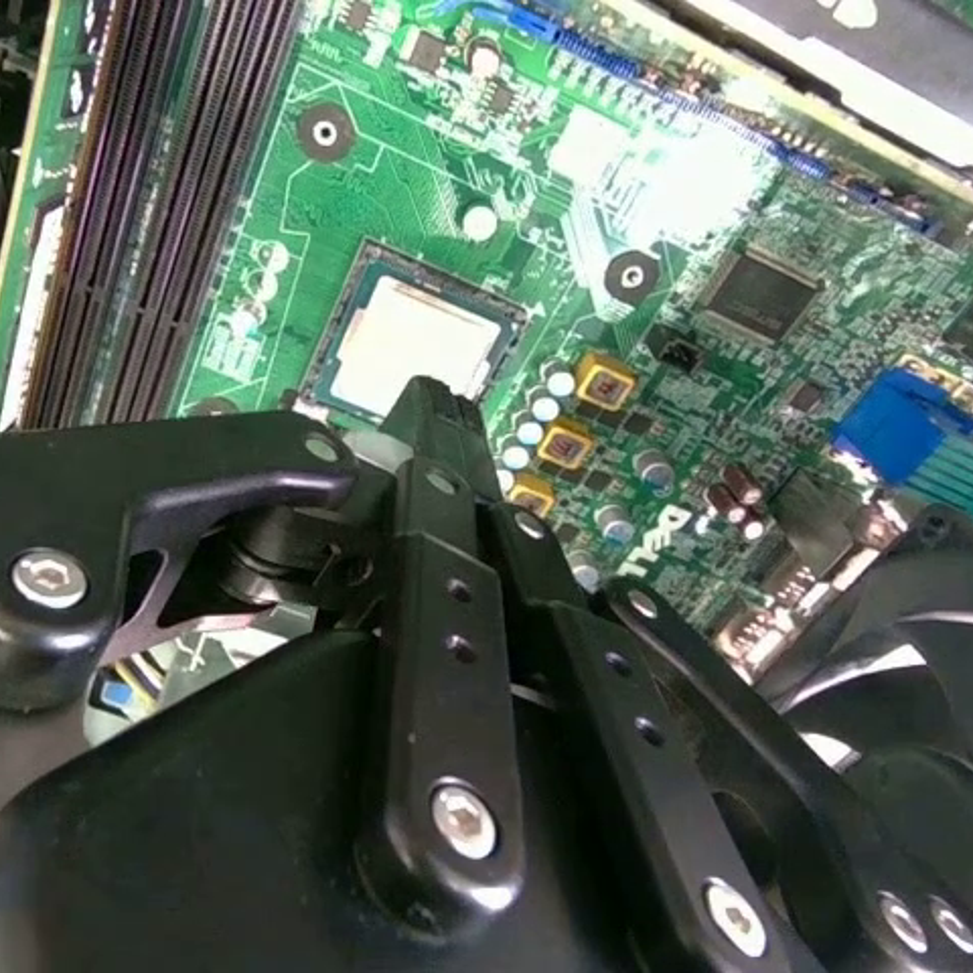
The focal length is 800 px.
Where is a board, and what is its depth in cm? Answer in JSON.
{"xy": [680, 187], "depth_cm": 17.2}
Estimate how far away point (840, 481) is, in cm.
20.7
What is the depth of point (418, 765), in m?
0.066
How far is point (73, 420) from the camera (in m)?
0.204
